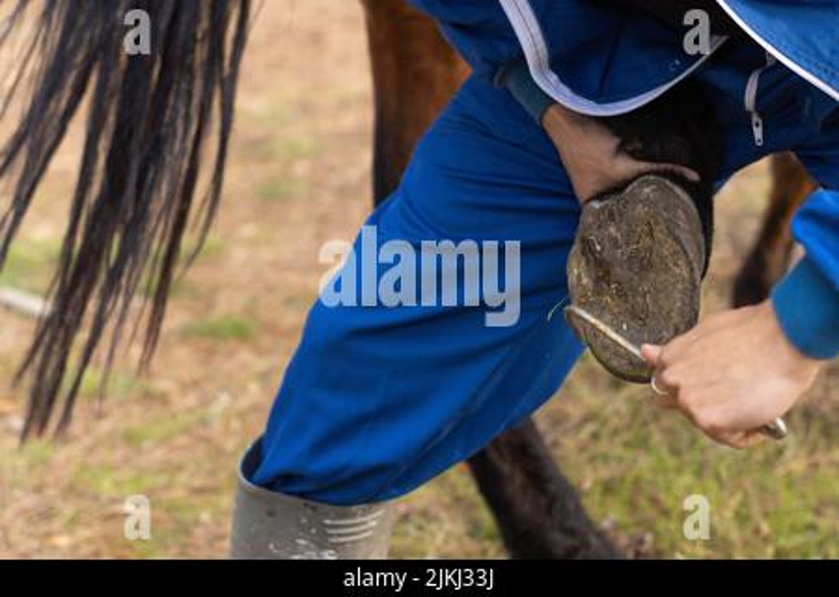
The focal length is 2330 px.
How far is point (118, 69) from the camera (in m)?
2.21
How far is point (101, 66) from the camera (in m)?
2.20
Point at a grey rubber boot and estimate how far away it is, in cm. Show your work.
Position in the image: (302, 525)
Edge pixels: (233, 512), (388, 541)
Apparent size = √((388 - 233)² + (541 - 512)²) = 158 px
Real size ≈ 15.0 cm
Depth = focal length · real size / apparent size = 2330 · 15.0 / 158 = 221.2 cm
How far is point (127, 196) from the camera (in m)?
2.25
